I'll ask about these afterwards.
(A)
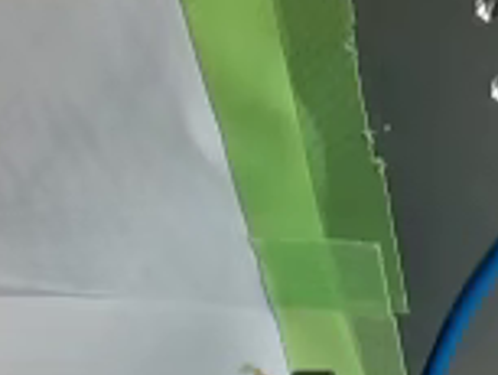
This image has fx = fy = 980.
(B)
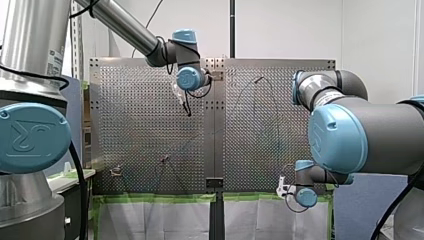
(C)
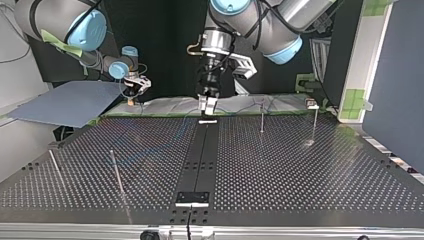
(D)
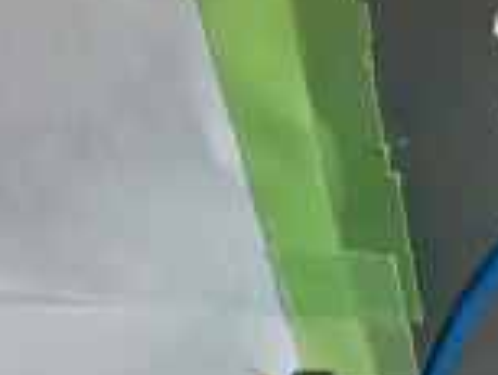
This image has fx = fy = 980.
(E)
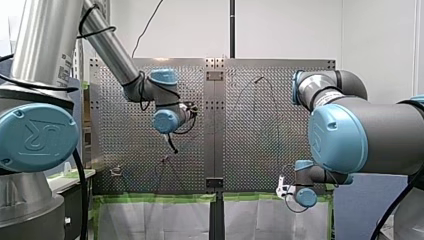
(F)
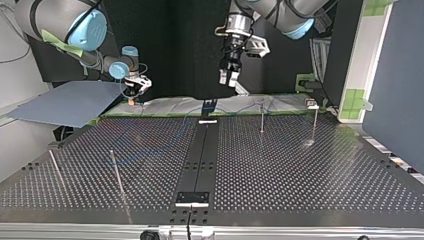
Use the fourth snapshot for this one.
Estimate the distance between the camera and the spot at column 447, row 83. 23.4 cm.
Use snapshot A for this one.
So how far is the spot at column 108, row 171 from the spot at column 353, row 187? 7.6 cm.
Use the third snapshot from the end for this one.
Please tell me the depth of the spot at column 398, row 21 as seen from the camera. 23.1 cm.
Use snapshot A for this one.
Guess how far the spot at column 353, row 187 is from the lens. 26.2 cm.
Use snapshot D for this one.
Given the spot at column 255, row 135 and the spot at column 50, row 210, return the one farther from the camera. The spot at column 50, row 210.
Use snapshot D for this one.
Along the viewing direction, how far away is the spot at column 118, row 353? 34.8 cm.
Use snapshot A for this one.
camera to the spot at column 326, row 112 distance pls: 25.2 cm.
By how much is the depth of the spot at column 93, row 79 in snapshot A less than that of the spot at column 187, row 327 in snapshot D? 4.5 cm.
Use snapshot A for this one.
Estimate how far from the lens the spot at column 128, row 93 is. 27.6 cm.
